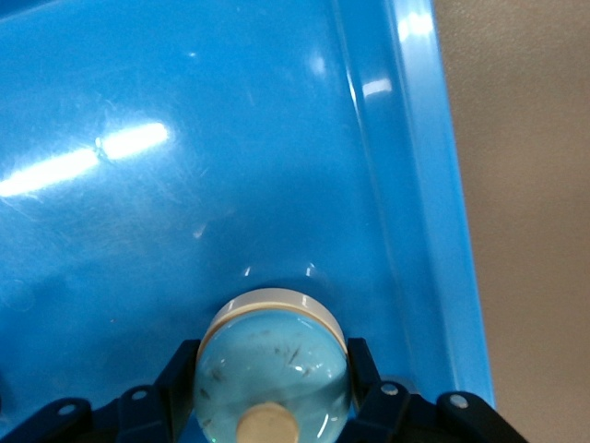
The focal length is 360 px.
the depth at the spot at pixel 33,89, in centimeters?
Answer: 14.0 centimeters
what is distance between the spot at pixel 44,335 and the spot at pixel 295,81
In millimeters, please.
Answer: 165 millimeters
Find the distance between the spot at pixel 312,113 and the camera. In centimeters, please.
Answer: 13.6 centimeters
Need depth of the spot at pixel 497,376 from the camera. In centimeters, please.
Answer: 16.8 centimeters
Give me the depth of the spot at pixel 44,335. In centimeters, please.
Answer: 16.9 centimeters
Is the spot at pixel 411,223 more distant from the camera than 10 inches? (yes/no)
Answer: No
